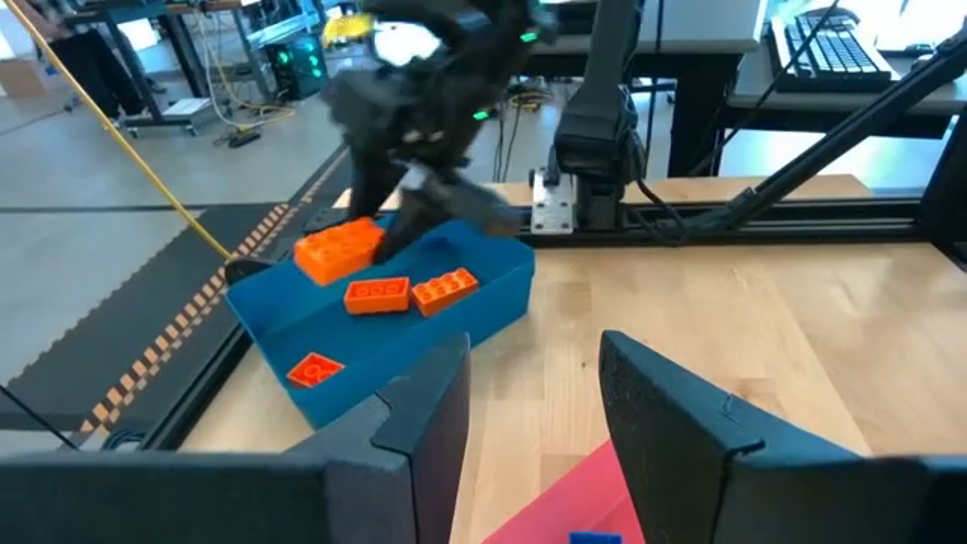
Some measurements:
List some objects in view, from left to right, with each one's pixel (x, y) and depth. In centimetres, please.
1. blue plastic bin: [287, 316]; 50.7 cm
2. red sheet: [594, 496]; 30.8 cm
3. black keyboard: [837, 59]; 78.3 cm

